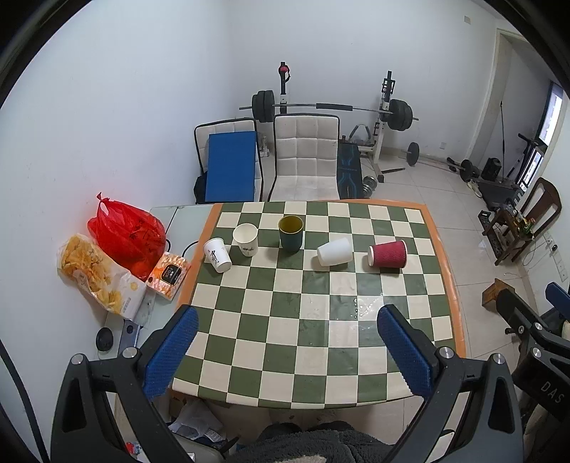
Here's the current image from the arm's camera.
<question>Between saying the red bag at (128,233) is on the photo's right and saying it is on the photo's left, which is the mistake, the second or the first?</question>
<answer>the first</answer>
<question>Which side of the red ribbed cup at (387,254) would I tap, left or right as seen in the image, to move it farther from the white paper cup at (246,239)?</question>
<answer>left</answer>
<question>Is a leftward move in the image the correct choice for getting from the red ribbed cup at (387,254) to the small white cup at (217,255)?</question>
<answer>yes</answer>
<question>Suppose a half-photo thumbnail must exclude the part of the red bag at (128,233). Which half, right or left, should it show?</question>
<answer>right</answer>
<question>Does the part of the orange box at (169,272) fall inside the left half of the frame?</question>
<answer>yes</answer>
